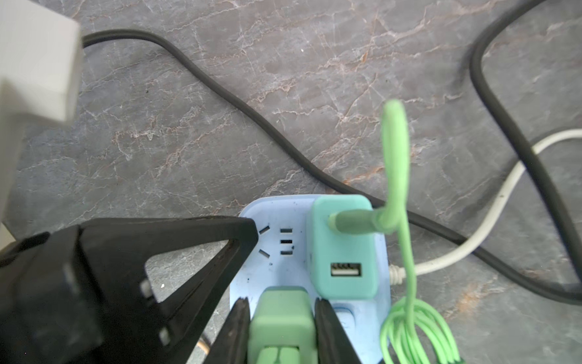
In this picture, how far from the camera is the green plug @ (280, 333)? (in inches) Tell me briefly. The depth is 2.9 inches.
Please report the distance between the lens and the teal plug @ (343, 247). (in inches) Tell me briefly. It's 3.6 inches away.
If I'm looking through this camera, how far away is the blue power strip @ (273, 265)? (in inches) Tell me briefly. About 5.4 inches from the camera.
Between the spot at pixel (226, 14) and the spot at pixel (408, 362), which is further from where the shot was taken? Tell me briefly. The more distant is the spot at pixel (226, 14).
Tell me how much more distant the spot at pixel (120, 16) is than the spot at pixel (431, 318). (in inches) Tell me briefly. By about 3.7 inches.
